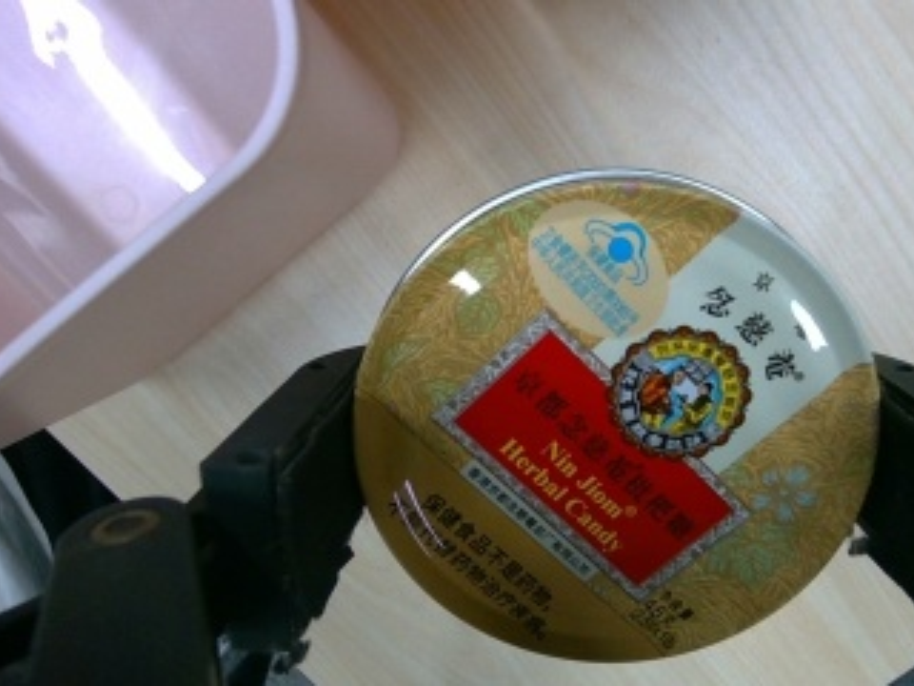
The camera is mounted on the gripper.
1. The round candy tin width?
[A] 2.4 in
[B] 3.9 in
A
